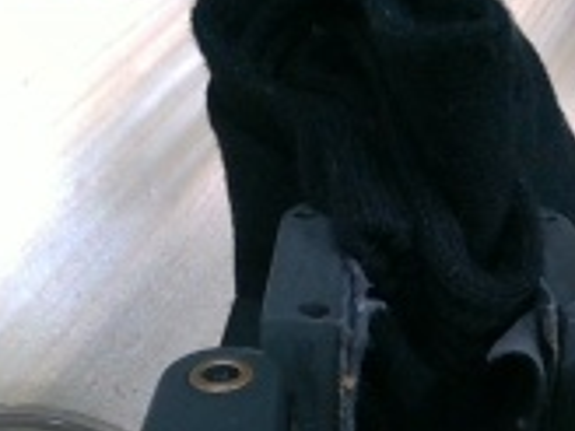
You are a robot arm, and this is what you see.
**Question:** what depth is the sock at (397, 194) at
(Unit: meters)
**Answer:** 0.090 m from the camera.

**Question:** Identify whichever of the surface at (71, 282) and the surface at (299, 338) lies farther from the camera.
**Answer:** Farther: the surface at (71, 282)

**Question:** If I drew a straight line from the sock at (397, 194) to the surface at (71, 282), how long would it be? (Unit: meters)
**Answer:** I'd say 0.088 m.

